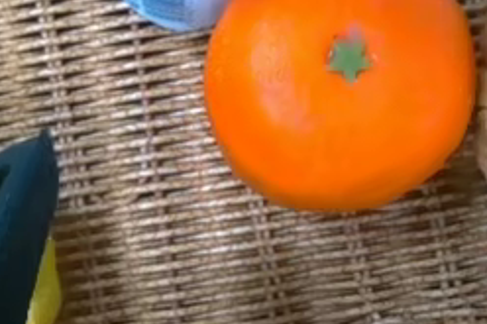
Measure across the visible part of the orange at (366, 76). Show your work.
True size ≈ 7.3 cm
Edges: (205, 76), (474, 76)
Size in pixels = 474 - 205 = 269 px
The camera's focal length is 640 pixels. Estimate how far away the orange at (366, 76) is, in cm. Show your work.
Distance from the camera = focal length · true size / size in pixels = 640 · 7.3 / 269 = 17.4 cm
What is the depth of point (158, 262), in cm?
21.0
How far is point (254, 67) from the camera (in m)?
0.17
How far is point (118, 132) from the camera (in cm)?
21.4
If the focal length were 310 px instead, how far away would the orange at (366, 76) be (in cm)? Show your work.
Distance from the camera = focal length · true size / size in pixels = 310 · 7.3 / 269 = 8.4 cm
